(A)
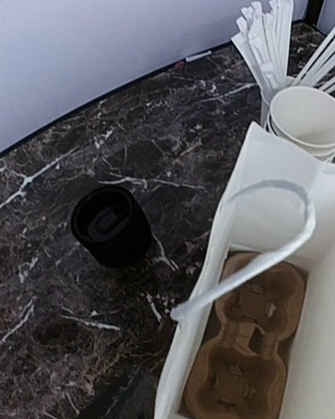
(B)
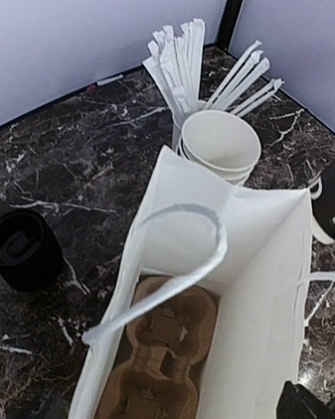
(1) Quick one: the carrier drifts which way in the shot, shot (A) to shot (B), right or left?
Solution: Left
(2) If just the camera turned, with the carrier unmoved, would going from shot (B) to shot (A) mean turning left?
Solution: Yes
